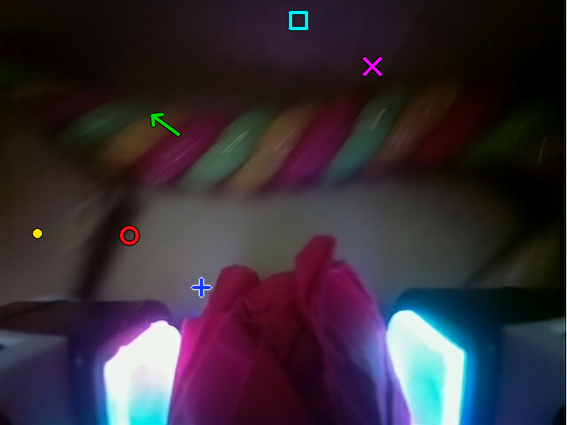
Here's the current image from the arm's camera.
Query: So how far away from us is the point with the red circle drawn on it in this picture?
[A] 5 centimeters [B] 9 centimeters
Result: [B] 9 centimeters
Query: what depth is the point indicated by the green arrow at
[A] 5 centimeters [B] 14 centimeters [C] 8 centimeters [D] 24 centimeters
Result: [C] 8 centimeters
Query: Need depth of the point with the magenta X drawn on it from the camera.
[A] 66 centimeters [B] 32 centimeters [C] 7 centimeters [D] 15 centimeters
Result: [C] 7 centimeters
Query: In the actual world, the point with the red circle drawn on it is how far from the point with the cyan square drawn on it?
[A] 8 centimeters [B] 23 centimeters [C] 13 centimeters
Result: [A] 8 centimeters
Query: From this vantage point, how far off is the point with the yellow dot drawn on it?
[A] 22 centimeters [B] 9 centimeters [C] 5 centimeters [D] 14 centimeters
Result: [B] 9 centimeters
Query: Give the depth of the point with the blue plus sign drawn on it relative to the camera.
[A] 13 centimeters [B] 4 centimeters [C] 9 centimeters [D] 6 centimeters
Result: [C] 9 centimeters
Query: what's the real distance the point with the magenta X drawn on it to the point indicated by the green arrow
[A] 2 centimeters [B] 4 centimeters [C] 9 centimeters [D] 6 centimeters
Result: [D] 6 centimeters
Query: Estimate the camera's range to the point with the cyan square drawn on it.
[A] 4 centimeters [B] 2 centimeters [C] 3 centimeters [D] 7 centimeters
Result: [D] 7 centimeters
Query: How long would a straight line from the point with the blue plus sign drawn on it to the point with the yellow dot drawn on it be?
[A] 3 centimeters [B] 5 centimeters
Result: [B] 5 centimeters
